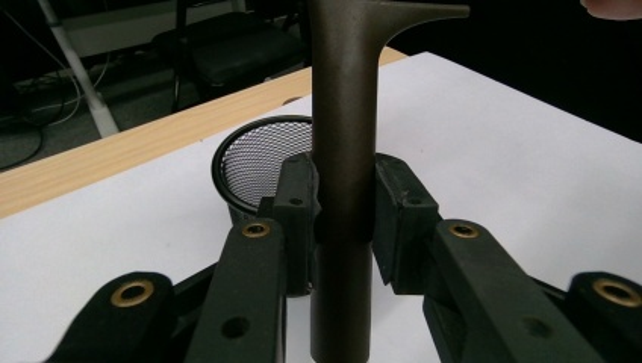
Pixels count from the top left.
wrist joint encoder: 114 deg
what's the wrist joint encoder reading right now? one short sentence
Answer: The wrist joint encoder reads 114 deg.
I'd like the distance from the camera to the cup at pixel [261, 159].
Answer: Its depth is about 23.5 cm.
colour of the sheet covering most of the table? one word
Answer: White
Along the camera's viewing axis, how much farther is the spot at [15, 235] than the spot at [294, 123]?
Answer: That's about 4.2 cm.
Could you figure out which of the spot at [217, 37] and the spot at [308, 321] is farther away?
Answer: Farther: the spot at [217, 37]
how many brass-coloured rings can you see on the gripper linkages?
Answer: There are four brass-coloured rings visible.
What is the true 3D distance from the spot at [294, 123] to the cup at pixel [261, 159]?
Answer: Roughly 3.5 cm.
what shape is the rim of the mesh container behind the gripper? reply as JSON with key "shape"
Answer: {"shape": "round"}
